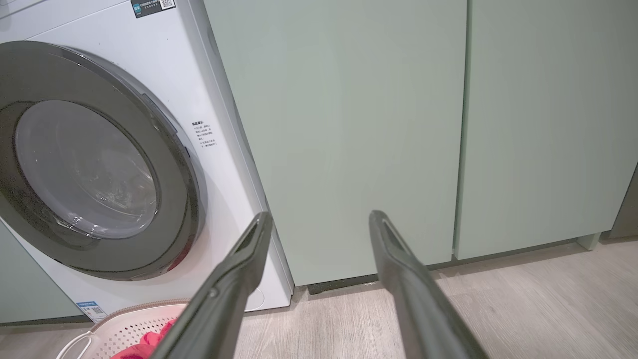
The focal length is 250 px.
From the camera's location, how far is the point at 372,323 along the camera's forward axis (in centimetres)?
62.4

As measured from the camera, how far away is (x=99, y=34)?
0.371 metres

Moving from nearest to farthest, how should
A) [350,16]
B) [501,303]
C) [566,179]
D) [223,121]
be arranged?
1. [350,16]
2. [223,121]
3. [566,179]
4. [501,303]

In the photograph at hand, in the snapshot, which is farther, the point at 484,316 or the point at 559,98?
the point at 484,316

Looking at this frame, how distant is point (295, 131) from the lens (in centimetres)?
46.7

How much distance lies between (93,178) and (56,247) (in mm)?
190

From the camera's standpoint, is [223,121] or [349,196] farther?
[349,196]

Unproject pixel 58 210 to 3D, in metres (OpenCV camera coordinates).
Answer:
(-0.612, 0.022, 0.538)

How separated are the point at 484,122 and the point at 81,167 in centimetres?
84.9

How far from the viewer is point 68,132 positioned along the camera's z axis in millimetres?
462

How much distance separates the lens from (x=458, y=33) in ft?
1.313

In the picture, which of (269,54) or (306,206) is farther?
(306,206)

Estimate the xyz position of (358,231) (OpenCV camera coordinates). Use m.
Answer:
(0.091, 0.073, 0.583)

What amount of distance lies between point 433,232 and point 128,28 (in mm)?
716

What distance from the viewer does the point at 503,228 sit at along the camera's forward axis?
23.35 inches

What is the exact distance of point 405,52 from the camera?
412 mm

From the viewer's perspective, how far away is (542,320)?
0.540 m

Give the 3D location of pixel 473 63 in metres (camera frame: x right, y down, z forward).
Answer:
(0.271, -0.244, 0.423)

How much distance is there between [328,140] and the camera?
47.9 centimetres

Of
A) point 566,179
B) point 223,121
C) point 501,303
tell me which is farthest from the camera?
point 501,303

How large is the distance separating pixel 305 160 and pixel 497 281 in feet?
2.027

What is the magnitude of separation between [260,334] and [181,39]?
2.236ft

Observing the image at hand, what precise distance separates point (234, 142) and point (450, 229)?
531mm
